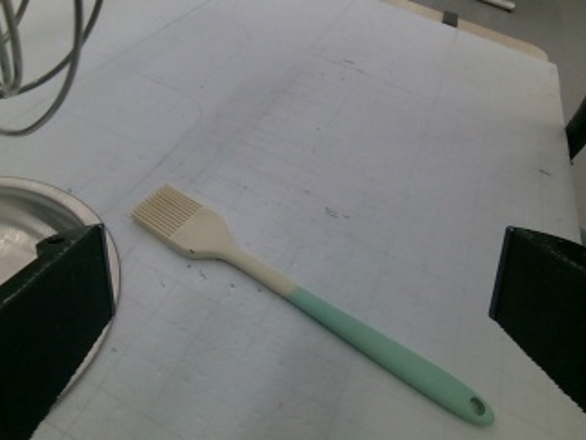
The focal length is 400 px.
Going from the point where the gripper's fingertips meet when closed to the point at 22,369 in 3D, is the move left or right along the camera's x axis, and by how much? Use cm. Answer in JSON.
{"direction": "left", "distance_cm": 4.6}

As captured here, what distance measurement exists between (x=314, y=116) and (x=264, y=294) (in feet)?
0.551

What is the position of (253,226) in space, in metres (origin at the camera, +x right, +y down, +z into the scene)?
(-0.023, 0.004, 0.232)

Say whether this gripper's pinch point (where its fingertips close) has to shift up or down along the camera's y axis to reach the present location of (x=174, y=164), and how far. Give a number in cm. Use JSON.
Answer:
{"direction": "up", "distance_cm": 4.2}

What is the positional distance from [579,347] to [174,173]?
22.0 centimetres

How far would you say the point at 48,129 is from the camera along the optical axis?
0.245 m

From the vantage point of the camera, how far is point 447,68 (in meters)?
0.425

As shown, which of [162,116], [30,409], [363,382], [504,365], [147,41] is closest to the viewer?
[30,409]

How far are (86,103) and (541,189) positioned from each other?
0.345m

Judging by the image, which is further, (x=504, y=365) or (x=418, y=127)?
(x=418, y=127)

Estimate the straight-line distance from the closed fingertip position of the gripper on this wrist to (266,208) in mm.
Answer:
133

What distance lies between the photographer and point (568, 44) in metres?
2.461

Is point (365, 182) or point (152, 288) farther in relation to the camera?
point (365, 182)

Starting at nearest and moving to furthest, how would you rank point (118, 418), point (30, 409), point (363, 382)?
point (30, 409) < point (118, 418) < point (363, 382)

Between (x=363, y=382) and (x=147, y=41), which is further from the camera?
(x=147, y=41)

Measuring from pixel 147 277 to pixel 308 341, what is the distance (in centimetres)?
8.6

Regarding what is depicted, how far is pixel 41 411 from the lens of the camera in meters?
0.066

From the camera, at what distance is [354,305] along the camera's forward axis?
0.213m

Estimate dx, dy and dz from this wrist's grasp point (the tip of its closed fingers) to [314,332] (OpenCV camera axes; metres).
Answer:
(0.009, 0.049, 0.084)

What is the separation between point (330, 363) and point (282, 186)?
11.6 cm

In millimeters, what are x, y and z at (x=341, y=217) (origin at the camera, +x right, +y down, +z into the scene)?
(30, -2, 253)

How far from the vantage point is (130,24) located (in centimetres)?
34.9

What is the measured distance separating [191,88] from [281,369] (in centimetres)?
22.5

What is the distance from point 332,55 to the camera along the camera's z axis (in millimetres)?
391

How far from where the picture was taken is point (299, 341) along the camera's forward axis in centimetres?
19.2

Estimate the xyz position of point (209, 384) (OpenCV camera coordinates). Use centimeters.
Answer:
(-3.6, 7.1, 17.0)

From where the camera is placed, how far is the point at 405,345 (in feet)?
0.672
